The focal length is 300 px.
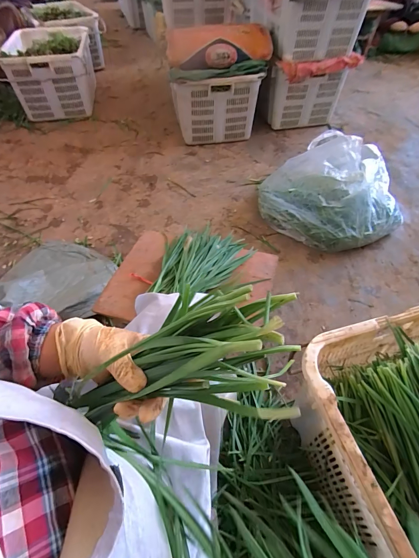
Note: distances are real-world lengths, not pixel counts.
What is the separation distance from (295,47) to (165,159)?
2.598 feet

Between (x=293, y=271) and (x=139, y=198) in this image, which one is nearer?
(x=293, y=271)

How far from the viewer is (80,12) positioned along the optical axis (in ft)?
6.276

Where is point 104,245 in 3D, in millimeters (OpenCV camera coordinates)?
(-412, -133, 1184)

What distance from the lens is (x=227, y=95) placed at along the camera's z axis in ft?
4.657

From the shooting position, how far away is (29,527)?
0.197 m

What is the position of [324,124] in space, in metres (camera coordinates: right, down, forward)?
(0.637, -0.857, 1.671)

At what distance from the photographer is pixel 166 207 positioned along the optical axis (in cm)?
131.1

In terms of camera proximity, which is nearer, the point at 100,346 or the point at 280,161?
the point at 100,346

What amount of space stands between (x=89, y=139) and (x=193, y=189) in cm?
70.9

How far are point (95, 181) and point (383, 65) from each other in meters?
2.117

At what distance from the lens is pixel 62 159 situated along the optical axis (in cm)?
153.7

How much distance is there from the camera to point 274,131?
65.90 inches

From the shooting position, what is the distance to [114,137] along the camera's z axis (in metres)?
1.641

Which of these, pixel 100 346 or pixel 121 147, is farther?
pixel 121 147

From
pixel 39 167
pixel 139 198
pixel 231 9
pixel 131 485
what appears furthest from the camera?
pixel 231 9

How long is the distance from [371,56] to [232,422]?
268.0 centimetres

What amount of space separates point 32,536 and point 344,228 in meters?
1.119

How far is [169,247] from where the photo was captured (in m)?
0.862

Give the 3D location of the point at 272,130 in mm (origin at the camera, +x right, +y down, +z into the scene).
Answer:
(354, -830, 1685)

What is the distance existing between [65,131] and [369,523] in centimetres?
197.9

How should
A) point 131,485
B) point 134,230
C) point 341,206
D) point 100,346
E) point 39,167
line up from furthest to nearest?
point 39,167 > point 134,230 > point 341,206 > point 131,485 > point 100,346

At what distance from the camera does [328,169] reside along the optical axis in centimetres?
110.0
